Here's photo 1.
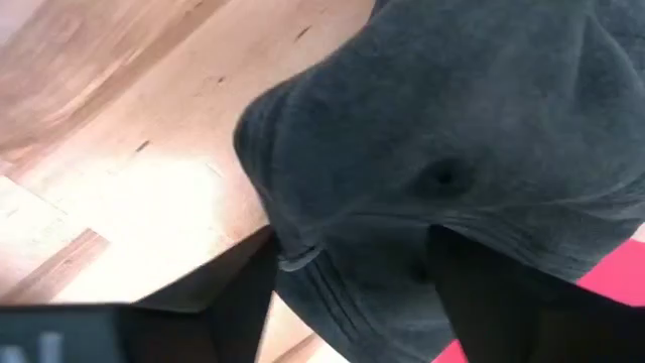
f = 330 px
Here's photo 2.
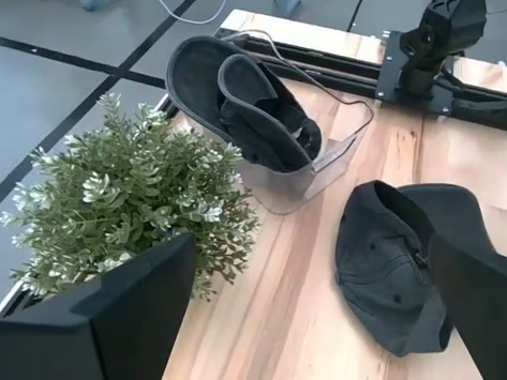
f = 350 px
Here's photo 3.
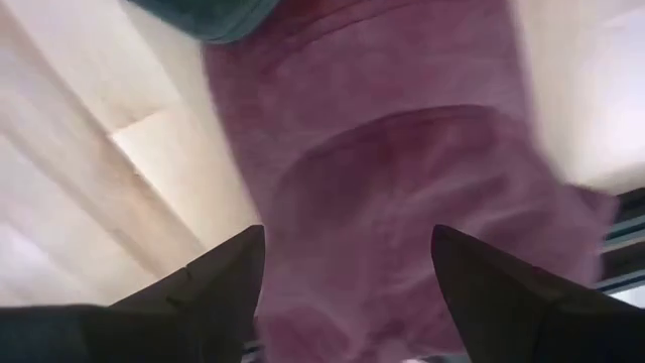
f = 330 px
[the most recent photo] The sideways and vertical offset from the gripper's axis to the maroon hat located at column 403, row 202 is 2.1 cm right and 0.6 cm up.
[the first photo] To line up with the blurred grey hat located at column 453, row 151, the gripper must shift right.
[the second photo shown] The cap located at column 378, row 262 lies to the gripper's right.
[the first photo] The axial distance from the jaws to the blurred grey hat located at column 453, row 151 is 1.6 cm.
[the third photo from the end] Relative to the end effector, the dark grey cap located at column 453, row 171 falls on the right.
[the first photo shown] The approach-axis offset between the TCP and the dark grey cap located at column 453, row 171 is 1.6 cm.
